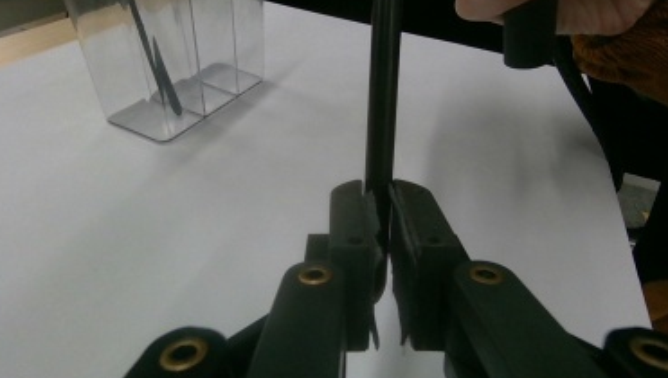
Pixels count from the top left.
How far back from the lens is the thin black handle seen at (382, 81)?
Its depth is about 96 millimetres.
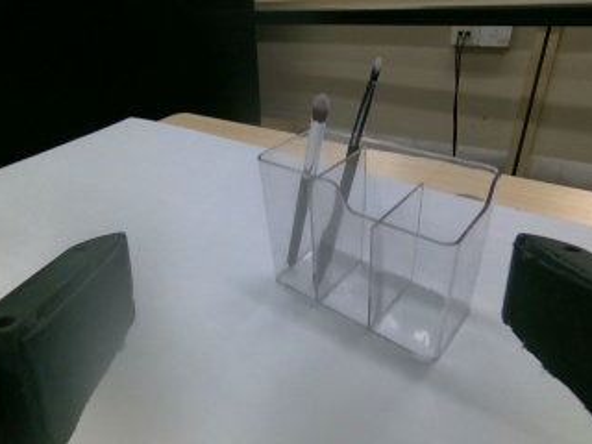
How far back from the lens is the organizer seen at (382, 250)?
Its depth is about 214 millimetres.
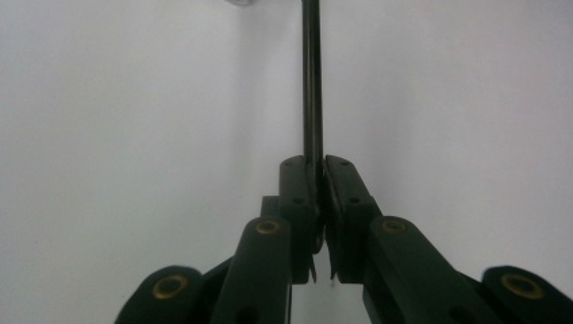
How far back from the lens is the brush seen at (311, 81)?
Its depth is about 94 millimetres.
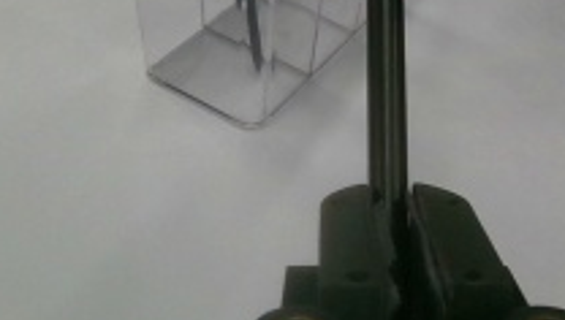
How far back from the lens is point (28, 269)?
Its depth is about 193 millimetres.
